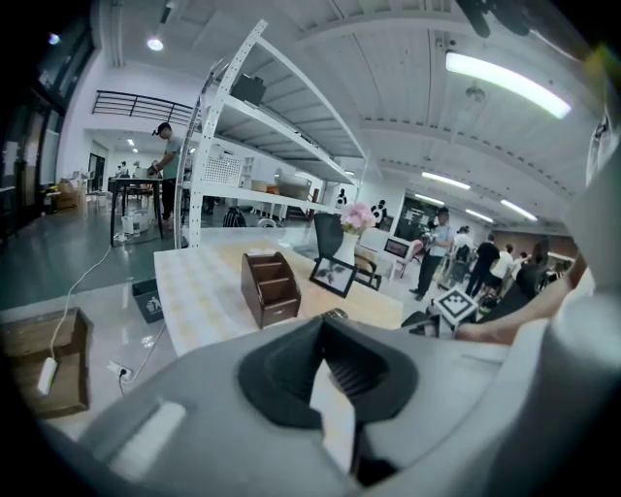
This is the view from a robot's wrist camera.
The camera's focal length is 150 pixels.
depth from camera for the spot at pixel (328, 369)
23.3 centimeters
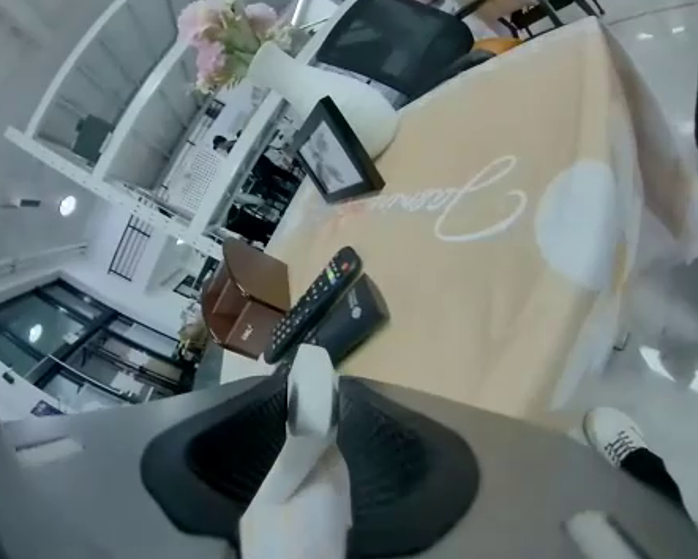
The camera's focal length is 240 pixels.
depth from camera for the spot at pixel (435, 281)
14.6 centimeters
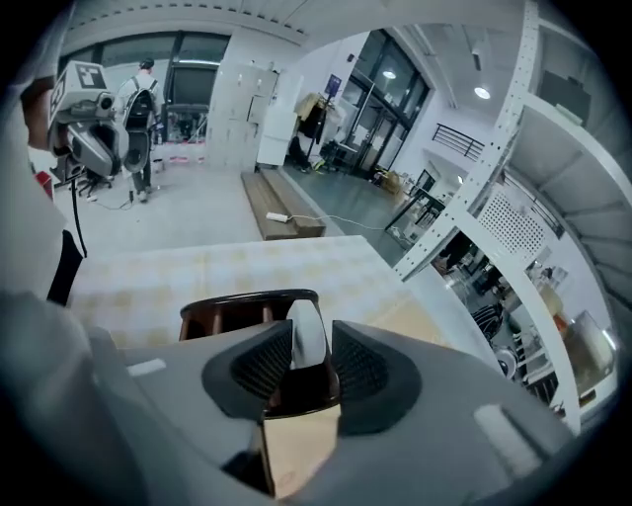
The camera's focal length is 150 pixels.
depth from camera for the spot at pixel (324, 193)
223.0 centimeters
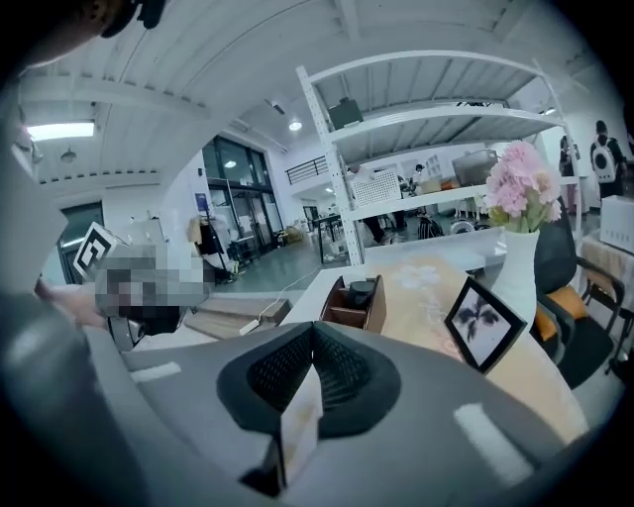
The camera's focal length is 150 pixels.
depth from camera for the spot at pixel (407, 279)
47.1 centimeters
